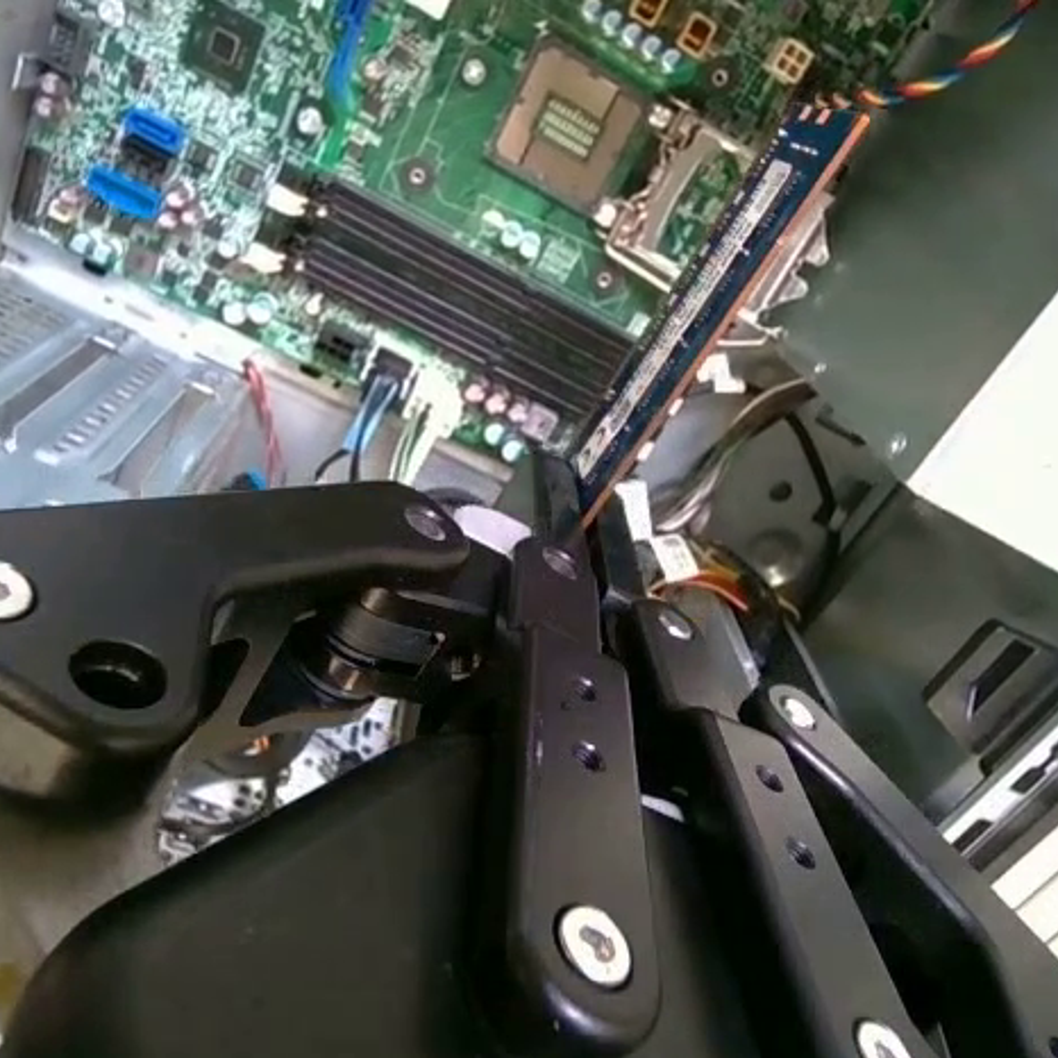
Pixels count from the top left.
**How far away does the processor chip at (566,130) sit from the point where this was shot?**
around 30.3 centimetres

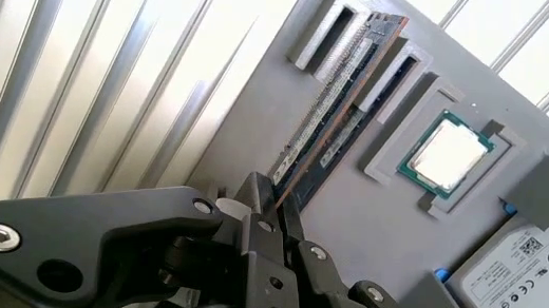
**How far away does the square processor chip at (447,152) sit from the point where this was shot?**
around 21.5 centimetres

